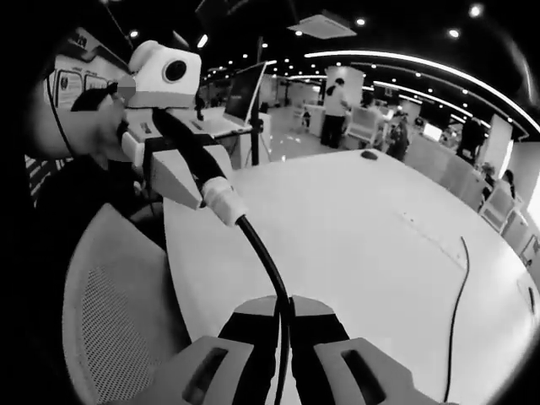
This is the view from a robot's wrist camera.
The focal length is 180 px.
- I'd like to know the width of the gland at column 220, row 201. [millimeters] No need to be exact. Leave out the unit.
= 19
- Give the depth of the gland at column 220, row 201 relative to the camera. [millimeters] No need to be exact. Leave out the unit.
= 103
